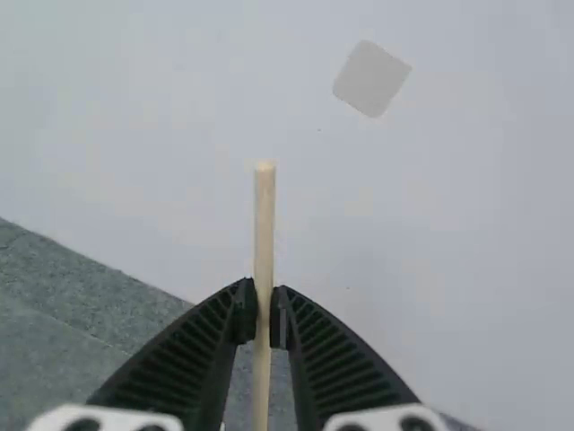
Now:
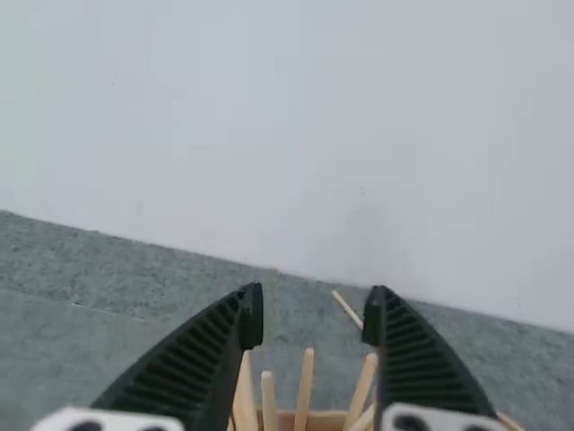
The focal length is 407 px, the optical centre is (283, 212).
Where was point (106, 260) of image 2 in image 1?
[123, 300]
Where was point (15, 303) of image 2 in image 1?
[44, 325]
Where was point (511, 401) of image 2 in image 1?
out of view
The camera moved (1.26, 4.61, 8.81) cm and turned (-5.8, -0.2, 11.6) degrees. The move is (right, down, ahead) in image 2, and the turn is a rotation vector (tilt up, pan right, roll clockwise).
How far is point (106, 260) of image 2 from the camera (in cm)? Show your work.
Same point in image 1: (123, 300)
Lens distortion: small
With the camera's turn undone = (123, 300) rotated by (5.8, 0.2, -11.6) degrees = (144, 287)
Disparity in x = 144 - 106 = 38 px
Pixels from centre = 144 - 283 = -139 px
Depth = (focal length * move right - pixels from centre * move ahead) / disparity = (407 * 1.26 - (-139) * 8.81) / 38 = (512.82 - (-1224.59)) / 38 = 1737.41 / 38 = 45.7 cm
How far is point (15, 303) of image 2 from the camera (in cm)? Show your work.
Same point in image 1: (44, 325)
Lens distortion: small
With the camera's turn undone = (44, 325) rotated by (5.8, 0.2, -11.6) degrees = (75, 326)
Disparity in x = 75 - 15 = 60 px
Pixels from centre = 75 - 283 = -208 px
Depth = (focal length * move right - pixels from centre * move ahead) / disparity = (407 * 1.26 - (-208) * 8.81) / 60 = (512.82 - (-1832.48)) / 60 = 2345.3 / 60 = 39.1 cm
